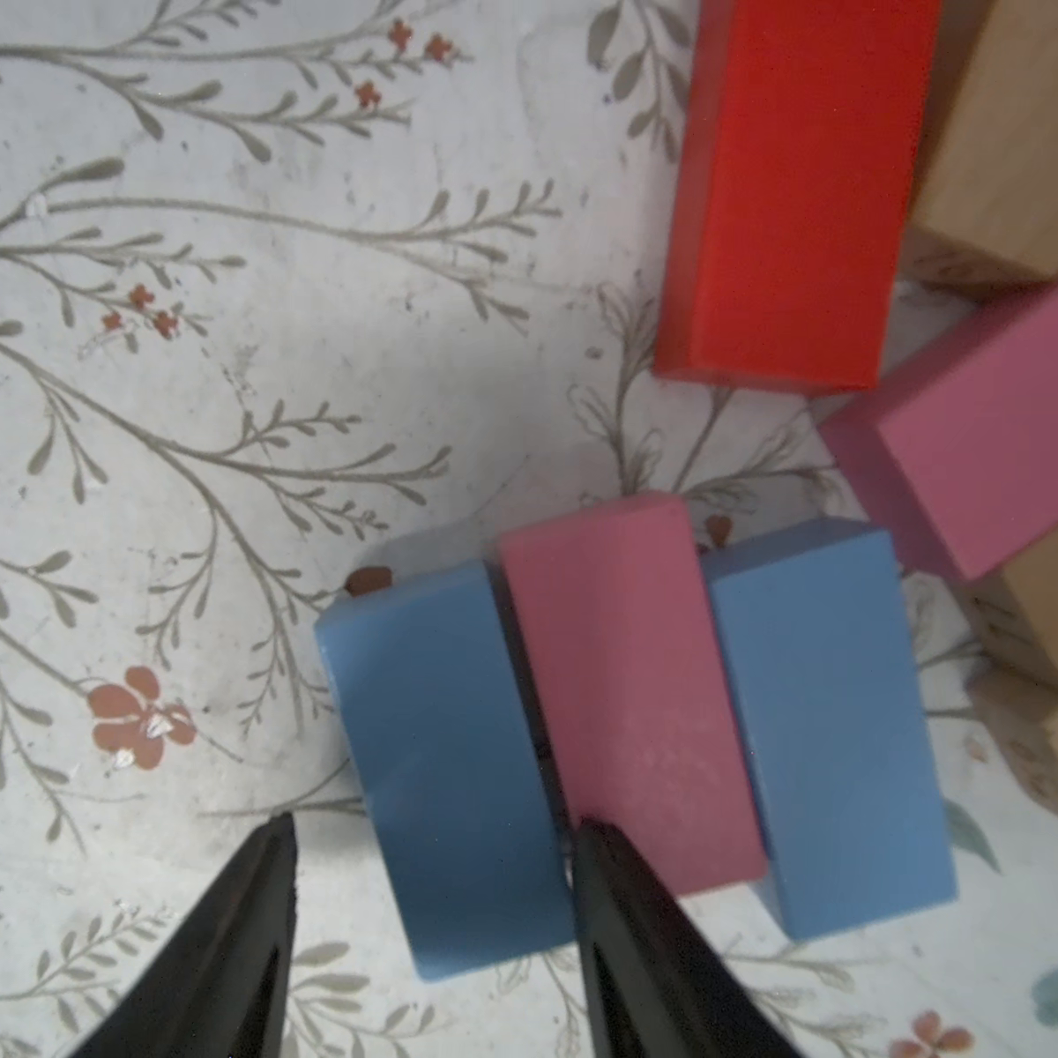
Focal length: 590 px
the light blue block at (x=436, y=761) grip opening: 3.0 cm
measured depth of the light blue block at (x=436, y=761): 9.6 cm
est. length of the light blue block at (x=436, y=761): 6.2 cm
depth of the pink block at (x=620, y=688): 9.4 cm
